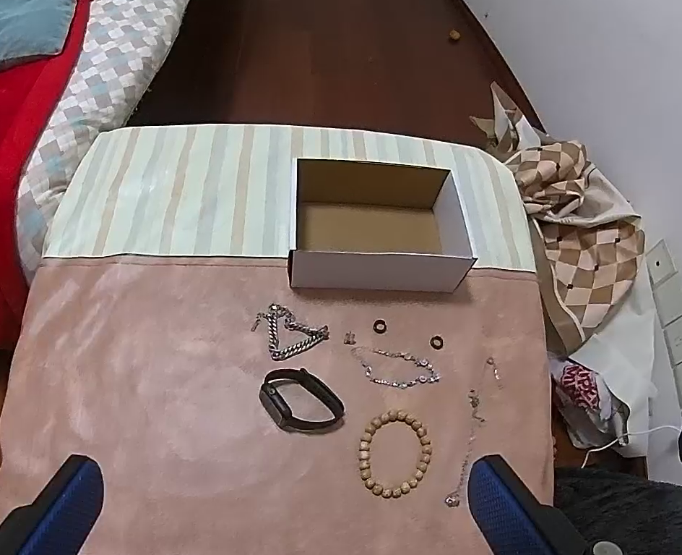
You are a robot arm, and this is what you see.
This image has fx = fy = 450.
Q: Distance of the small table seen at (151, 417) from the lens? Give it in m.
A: 0.362 meters
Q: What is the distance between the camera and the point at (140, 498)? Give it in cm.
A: 32.2 centimeters
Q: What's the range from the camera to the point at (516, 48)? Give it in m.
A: 1.376 meters
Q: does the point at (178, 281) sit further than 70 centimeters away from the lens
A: nope
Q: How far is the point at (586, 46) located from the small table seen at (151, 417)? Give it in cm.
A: 133.3 centimeters
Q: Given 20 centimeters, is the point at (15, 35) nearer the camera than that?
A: nope
